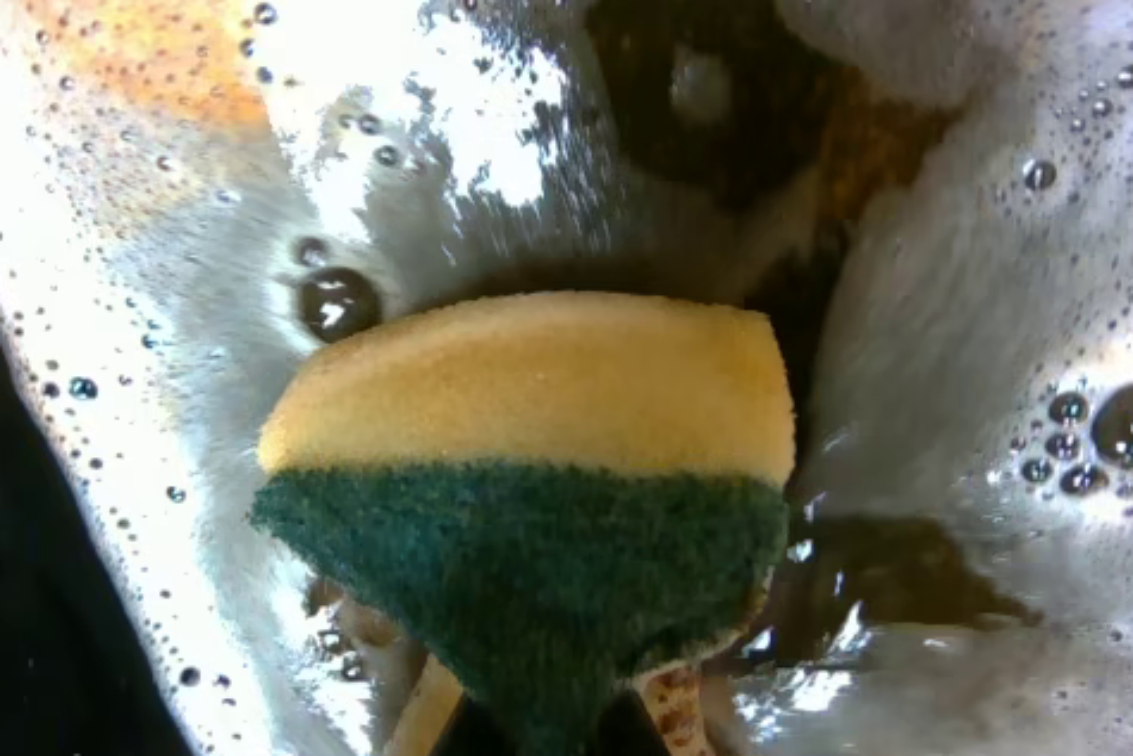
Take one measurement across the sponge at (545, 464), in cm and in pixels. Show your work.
Real span ~ 4.2 cm
Edges: (423, 315), (697, 651)
Apparent span = sqrt((697 - 423)**2 + (651 - 315)**2) = 434 px
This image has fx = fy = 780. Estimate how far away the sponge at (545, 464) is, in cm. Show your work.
Distance from the camera = focal length * real span / apparent span = 780 * 4.2 / 434 = 7.5 cm
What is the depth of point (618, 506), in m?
0.07
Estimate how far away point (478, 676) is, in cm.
7.1
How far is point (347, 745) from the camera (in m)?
0.12
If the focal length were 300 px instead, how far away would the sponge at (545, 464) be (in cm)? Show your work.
Distance from the camera = focal length * real span / apparent span = 300 * 4.2 / 434 = 2.9 cm
